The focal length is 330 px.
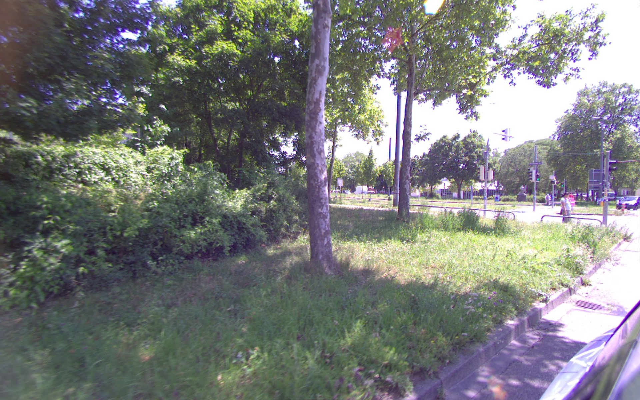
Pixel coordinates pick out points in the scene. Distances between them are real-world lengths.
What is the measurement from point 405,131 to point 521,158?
7432 centimetres

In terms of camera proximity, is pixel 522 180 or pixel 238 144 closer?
pixel 238 144

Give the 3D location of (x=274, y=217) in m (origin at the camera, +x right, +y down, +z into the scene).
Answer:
(-1.01, 0.50, 8.10)

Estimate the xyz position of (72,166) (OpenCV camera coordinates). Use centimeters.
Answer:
(-601, -70, 816)

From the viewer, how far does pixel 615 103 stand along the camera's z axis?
5183 centimetres

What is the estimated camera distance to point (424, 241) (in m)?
8.20

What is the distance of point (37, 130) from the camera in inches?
179

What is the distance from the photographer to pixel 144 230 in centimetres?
500

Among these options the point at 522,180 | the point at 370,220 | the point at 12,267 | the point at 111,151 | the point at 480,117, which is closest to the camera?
the point at 12,267

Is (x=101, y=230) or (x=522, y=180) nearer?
(x=101, y=230)

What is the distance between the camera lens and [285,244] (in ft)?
25.5

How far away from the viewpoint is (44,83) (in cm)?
407

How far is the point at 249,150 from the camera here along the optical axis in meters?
14.5

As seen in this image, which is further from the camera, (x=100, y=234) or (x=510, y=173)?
(x=510, y=173)

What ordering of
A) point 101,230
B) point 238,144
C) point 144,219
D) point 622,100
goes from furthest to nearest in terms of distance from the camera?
point 622,100 > point 238,144 > point 144,219 > point 101,230

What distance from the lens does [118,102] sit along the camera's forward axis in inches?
211

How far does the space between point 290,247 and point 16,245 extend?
15.0 feet

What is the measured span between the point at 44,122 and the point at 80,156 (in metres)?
5.35

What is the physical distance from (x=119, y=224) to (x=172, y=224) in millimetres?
809

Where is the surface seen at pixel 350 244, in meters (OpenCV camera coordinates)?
(0.84, 1.13, 8.12)

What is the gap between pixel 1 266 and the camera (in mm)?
3712

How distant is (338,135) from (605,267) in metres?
25.7

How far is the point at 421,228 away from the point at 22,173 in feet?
34.5
